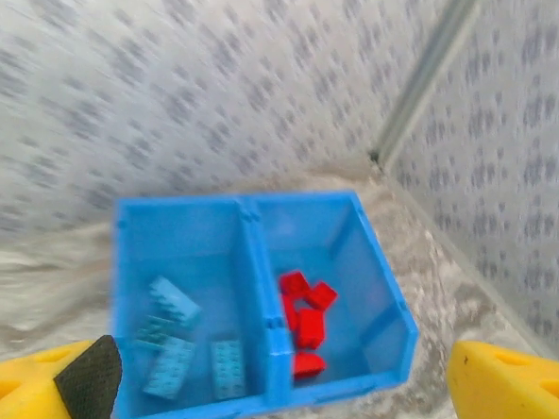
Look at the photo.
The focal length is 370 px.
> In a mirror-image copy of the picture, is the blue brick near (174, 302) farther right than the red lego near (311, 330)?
Yes
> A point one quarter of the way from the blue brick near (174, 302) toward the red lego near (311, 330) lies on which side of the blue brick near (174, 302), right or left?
Right
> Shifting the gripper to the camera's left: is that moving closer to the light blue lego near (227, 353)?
Yes
